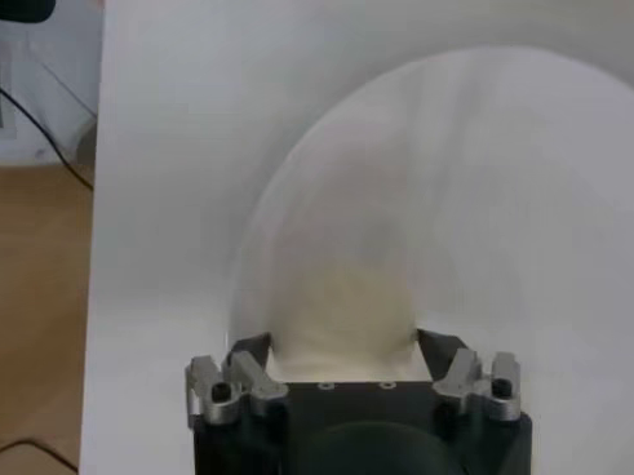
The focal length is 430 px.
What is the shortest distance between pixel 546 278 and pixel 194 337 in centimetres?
21.6

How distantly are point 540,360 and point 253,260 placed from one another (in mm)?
189

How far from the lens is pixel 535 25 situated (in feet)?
0.843

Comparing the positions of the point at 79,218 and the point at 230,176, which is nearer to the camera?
the point at 230,176

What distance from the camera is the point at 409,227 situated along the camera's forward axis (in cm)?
24.8

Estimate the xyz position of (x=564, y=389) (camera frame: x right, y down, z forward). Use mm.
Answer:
(158, 96, 263)

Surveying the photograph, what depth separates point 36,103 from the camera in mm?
704

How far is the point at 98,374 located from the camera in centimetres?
23.7

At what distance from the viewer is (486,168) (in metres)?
0.249

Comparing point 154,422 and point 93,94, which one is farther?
point 93,94

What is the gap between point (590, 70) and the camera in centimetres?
23.2

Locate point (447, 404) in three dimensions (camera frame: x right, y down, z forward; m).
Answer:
(0.048, 0.061, 0.153)

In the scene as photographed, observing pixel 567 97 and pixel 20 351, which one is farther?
pixel 20 351

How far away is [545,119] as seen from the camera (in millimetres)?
243

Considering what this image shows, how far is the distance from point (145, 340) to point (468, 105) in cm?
22.3

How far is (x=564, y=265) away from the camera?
0.260 m

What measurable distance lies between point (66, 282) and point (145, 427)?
85.8cm

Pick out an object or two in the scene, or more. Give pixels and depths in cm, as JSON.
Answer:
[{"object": "plate", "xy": [531, 194], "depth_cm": 25.4}]
